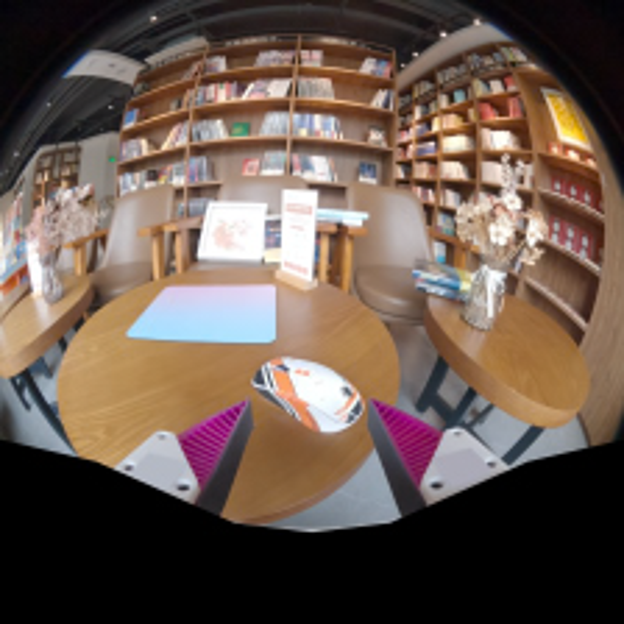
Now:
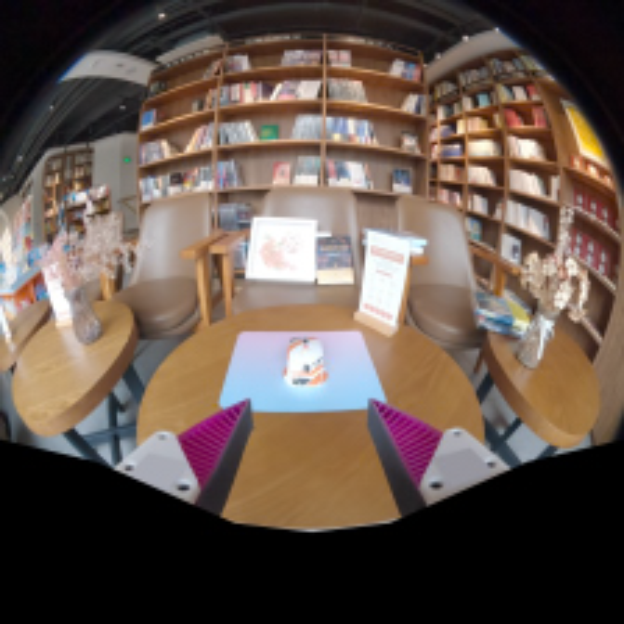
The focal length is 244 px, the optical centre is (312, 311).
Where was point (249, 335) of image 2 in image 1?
[174, 289]
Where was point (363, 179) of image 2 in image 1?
[327, 172]
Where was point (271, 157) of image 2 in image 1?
[241, 153]
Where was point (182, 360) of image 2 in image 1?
[114, 308]
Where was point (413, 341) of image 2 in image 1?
[330, 295]
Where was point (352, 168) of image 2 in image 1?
[316, 162]
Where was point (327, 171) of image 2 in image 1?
[292, 165]
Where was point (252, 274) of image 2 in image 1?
[203, 254]
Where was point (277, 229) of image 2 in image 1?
[229, 213]
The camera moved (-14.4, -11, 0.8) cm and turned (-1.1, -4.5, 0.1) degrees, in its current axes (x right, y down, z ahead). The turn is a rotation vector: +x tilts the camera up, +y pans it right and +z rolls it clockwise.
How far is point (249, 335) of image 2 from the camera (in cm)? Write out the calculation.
Same point in image 1: (174, 289)
Lens distortion: too large to triangulate
Depth by eye ≈ 50.3 cm
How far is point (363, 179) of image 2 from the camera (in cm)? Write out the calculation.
Same point in image 1: (327, 172)
Lens distortion: too large to triangulate
Depth by eye ≈ 167.7 cm
